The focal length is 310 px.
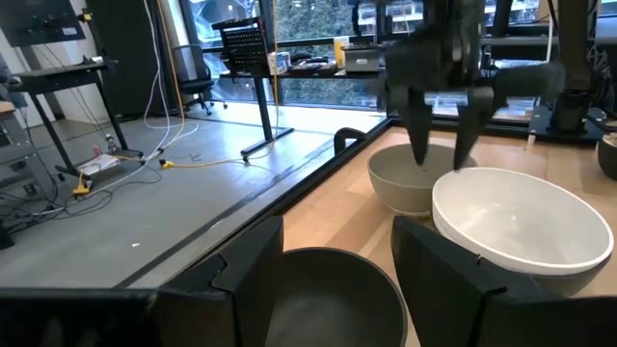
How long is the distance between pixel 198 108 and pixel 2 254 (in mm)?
3056

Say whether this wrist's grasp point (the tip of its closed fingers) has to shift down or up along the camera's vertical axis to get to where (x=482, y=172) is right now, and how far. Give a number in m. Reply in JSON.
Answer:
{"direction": "up", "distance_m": 0.024}

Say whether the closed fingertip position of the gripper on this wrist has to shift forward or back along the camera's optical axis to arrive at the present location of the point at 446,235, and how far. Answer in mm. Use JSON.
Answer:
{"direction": "forward", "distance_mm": 180}

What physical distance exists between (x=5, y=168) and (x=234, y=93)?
8.629 feet

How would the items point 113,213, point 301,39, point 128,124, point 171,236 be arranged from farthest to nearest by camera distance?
point 128,124
point 301,39
point 113,213
point 171,236

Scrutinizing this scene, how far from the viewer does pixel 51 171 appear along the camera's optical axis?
2.84 metres

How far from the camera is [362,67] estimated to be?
83.33 inches

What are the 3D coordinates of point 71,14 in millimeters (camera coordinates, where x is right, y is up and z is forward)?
(-1838, 1239, 2369)

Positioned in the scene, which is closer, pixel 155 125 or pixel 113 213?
pixel 113 213

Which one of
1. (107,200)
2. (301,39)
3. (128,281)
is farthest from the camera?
(301,39)

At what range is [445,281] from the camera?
0.07 metres

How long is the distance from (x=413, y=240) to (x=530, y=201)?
0.34 meters

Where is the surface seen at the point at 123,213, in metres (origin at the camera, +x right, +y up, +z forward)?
(-1.338, -0.265, 2.213)

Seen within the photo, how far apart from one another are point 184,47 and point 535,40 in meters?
3.90

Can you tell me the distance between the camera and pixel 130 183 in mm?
2647

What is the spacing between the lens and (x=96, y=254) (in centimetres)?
182.3

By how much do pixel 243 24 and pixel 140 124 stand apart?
9.126 ft

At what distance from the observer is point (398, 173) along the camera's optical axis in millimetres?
509

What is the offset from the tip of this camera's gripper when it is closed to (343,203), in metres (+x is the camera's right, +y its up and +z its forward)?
(0.043, -0.026, 0.401)

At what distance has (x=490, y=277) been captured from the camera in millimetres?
65

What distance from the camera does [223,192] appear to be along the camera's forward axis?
2362 millimetres

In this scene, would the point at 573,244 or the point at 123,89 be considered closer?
the point at 573,244

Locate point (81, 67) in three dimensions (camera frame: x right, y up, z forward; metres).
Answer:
(-1.798, 0.848, 2.414)

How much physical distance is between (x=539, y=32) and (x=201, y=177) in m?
2.37

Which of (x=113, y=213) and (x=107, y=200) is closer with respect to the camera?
(x=113, y=213)

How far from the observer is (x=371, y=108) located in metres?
3.81

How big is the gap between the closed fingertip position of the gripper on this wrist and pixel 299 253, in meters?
0.20
